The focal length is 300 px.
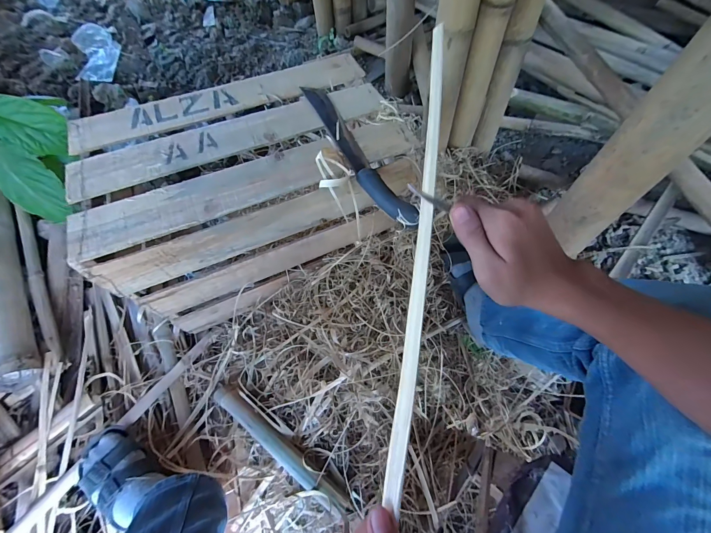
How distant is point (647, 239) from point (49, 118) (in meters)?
1.494

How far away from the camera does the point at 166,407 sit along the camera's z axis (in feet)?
2.229

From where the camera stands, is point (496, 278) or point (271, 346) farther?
point (271, 346)

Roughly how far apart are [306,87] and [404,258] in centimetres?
41.8

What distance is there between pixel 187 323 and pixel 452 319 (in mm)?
627

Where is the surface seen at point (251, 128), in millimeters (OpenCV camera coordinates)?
(-196, -261, 570)

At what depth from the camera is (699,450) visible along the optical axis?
253 millimetres

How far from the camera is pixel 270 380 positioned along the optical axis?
68.1 cm

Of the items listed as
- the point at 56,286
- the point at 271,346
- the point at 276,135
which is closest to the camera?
the point at 276,135

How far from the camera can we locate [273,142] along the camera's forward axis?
55.7 cm

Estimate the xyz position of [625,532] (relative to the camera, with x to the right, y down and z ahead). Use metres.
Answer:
(0.252, 0.248, 0.283)

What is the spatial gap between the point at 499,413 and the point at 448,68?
2.559 ft

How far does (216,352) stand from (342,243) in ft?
1.354

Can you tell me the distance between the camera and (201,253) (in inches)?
20.72

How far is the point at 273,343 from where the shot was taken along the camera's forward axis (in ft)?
2.347

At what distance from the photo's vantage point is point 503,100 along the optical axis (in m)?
0.861

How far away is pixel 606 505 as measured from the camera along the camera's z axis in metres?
0.299

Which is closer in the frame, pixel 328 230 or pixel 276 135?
pixel 276 135

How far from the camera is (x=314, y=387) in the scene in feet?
2.114

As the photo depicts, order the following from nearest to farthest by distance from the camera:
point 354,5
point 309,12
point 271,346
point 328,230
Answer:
point 328,230 < point 271,346 < point 354,5 < point 309,12

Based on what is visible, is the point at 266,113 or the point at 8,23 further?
the point at 8,23

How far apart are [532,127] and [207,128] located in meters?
0.931

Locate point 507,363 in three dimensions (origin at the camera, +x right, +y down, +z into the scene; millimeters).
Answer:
(348, 222, 694)
